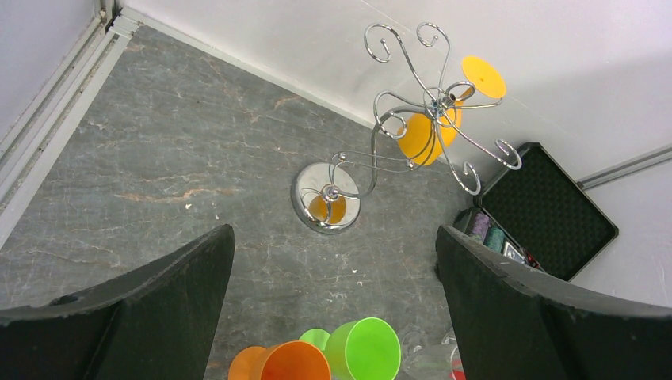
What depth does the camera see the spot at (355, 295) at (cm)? 62.9 centimetres
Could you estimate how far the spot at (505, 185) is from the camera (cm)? 82.7 centimetres
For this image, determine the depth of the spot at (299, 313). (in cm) 56.7 centimetres
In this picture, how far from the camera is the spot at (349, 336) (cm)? 41.5 centimetres
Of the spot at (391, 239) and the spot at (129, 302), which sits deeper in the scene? The spot at (391, 239)
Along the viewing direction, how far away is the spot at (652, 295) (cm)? 75.9 centimetres
